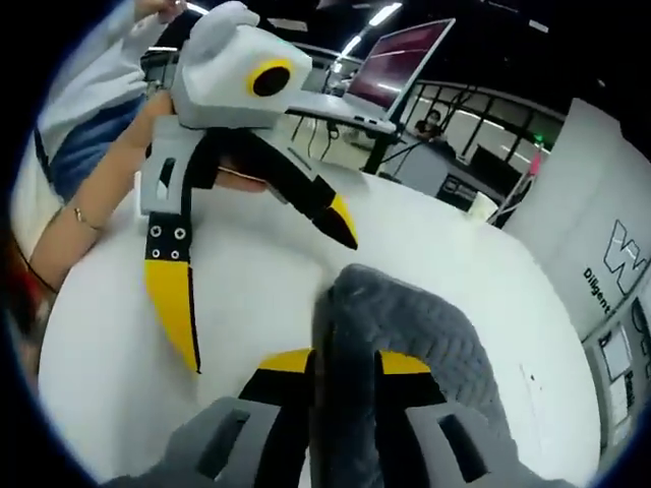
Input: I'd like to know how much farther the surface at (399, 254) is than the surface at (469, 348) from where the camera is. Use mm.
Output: 119mm
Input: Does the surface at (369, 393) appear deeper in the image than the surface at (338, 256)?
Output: no
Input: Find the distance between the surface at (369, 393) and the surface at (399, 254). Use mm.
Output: 192mm
